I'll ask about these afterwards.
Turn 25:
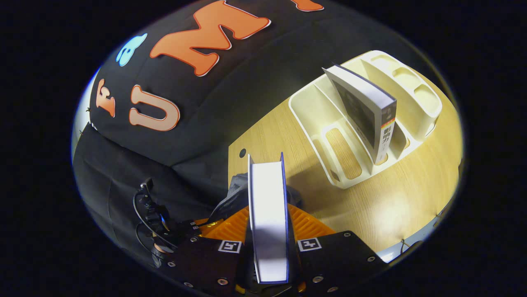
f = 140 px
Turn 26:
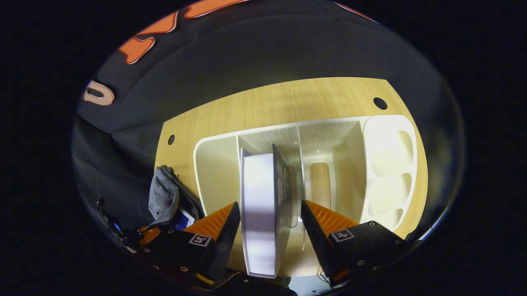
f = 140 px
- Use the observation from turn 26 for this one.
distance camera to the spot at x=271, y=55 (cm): 26.9
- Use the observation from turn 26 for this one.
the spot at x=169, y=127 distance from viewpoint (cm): 56.9
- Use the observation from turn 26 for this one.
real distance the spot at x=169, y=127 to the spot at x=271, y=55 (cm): 63.1
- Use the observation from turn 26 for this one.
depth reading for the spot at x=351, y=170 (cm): 18.1
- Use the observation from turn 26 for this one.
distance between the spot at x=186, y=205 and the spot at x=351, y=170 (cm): 48.6
